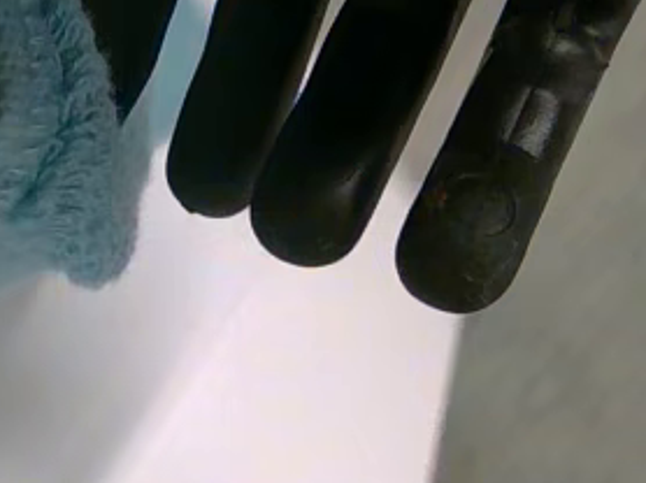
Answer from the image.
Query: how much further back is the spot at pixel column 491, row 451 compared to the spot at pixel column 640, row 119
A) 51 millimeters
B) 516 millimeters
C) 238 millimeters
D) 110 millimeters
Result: D
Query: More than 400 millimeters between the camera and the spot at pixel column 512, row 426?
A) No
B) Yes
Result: B
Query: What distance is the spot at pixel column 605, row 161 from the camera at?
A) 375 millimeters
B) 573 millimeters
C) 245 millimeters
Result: B
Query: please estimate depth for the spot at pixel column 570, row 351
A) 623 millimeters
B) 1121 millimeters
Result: A
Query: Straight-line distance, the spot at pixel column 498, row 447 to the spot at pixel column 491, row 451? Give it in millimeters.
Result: 7 millimeters
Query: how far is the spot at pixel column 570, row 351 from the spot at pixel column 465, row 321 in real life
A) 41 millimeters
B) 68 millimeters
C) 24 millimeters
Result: B
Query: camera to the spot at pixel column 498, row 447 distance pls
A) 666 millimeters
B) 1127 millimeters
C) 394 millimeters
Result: A
